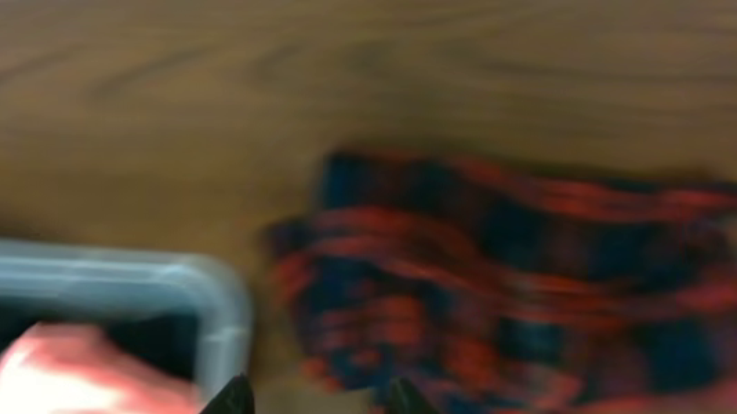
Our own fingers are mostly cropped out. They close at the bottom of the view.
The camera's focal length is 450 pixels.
Input: How far is the red-and-navy plaid cloth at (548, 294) laterally from where the fingertips are?
(a) 15 cm right
(b) 15 cm left
Output: a
Input: How deep is the red-and-navy plaid cloth relative to the fingertips, in the gripper's pointing direction?
(a) 19 cm
(b) 10 cm
Output: a
